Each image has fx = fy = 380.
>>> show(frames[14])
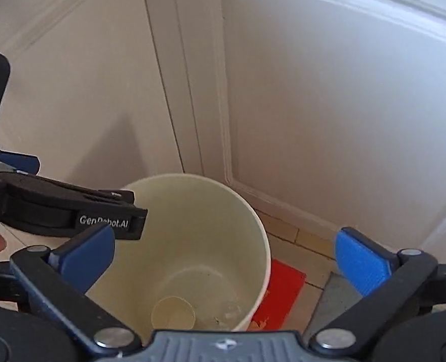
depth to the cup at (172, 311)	59.3 centimeters
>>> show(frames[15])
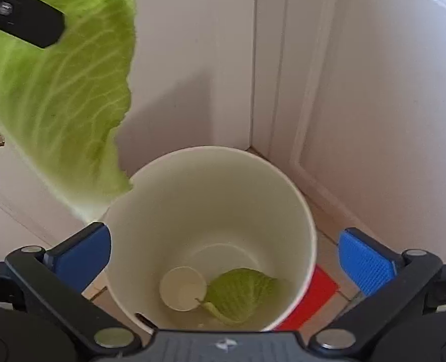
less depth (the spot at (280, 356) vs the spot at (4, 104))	the spot at (280, 356)
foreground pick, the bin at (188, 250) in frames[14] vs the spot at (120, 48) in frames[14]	the spot at (120, 48) in frames[14]
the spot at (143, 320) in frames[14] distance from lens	58.2 centimeters
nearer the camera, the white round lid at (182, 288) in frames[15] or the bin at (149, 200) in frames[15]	the bin
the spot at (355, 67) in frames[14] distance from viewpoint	43.4 centimeters
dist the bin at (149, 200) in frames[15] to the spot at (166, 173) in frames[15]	5.0 centimeters
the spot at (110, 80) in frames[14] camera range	53.2 centimeters
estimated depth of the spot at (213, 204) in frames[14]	52.8 centimeters
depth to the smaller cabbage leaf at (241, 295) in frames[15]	57.6 centimeters
